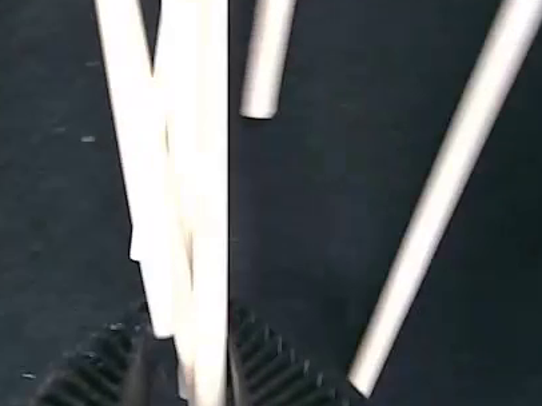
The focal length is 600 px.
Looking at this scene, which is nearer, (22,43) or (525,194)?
(22,43)

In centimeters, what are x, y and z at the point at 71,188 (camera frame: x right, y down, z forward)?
(-4.7, -0.3, 14.2)

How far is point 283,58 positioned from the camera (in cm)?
14.2

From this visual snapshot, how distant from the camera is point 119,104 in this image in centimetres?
12.9

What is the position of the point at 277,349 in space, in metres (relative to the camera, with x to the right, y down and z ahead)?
(0.001, 0.026, 0.109)

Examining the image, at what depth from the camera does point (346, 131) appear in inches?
5.91

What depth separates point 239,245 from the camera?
15.3 cm

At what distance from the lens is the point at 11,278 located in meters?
0.145

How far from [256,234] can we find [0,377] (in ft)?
0.249

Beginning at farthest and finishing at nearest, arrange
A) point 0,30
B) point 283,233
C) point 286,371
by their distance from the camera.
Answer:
point 283,233, point 0,30, point 286,371

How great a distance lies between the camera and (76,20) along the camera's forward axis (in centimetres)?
13.2

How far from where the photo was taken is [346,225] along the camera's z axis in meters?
0.157

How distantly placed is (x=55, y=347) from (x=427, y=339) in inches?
3.98

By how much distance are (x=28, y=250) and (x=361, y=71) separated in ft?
0.297

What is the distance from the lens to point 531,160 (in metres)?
0.161

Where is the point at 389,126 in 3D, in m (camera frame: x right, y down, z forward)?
(0.029, -0.019, 0.152)

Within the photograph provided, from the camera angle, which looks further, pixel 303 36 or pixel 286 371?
pixel 303 36

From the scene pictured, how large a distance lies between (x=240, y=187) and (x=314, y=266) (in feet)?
0.096

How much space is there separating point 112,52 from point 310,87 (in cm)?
4.6

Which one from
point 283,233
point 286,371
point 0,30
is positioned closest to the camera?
point 286,371

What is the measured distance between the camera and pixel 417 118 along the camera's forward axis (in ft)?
0.500
